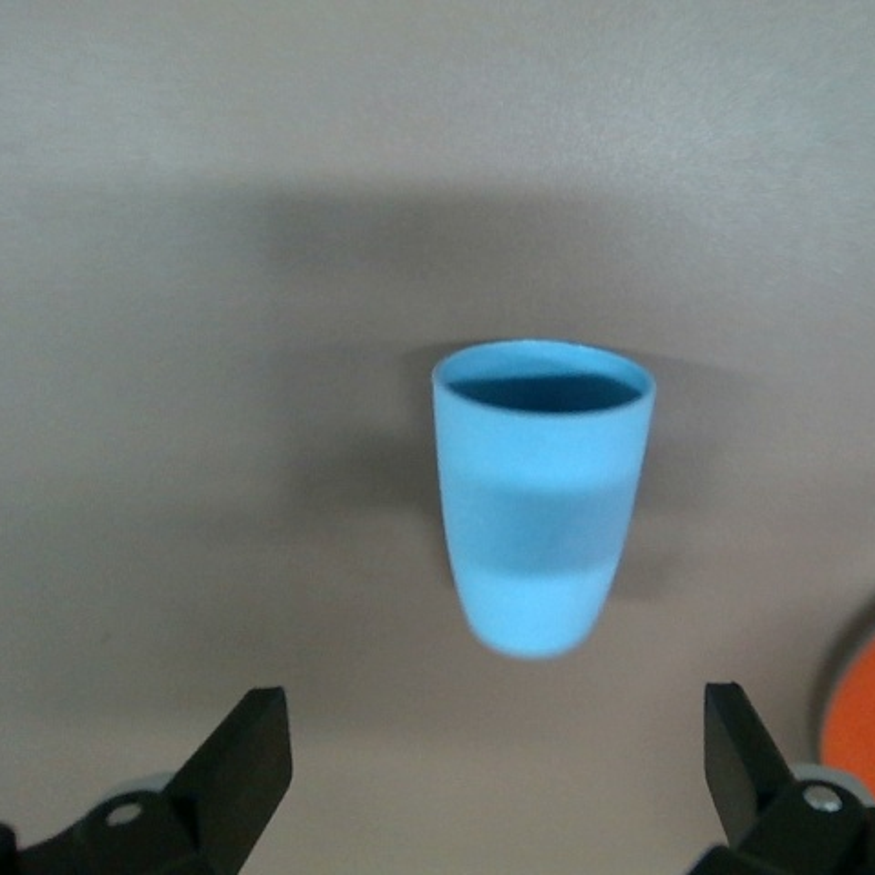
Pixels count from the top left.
What 3D move, in the hand's own frame, puts the fingertips on the point near (540, 494)? Give it in millimeters. Use a full sentence.
Answer:
The arm brings its fingertips to the point near (540, 494) by translating the gripper 10 mm right, 35 mm up and 67 mm forward.
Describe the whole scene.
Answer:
A light blue, tapered cup stands on a plain greyish-beige surface, with soft shadows around it. Two black gripper fingers reach in from the bottom corners. Part of a rounded orange object shows at the right edge.
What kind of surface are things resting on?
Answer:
A plain, smooth greyish-beige surface
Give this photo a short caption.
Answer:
Blue cup in front of a gripper
